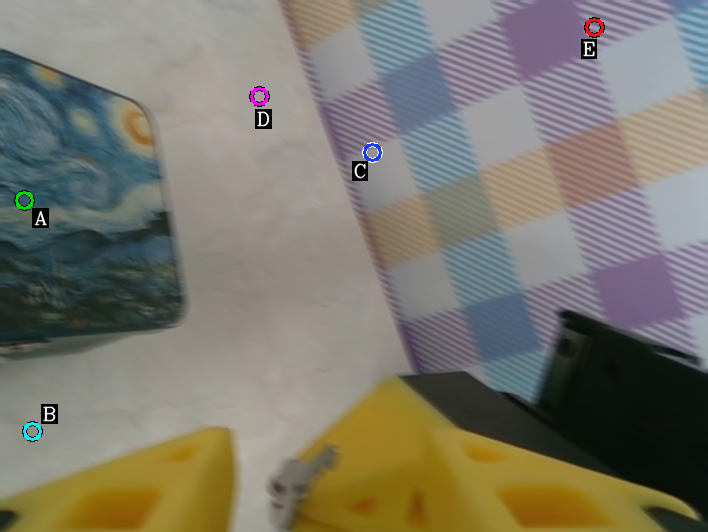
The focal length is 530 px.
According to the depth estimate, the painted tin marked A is 0.21m from the camera.
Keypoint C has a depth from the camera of 0.78m.
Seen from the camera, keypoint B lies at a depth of 0.26m.
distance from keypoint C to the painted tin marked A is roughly 0.61m
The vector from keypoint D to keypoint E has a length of 0.42m.
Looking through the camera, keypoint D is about 0.58m away.
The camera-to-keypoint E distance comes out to 0.65m.
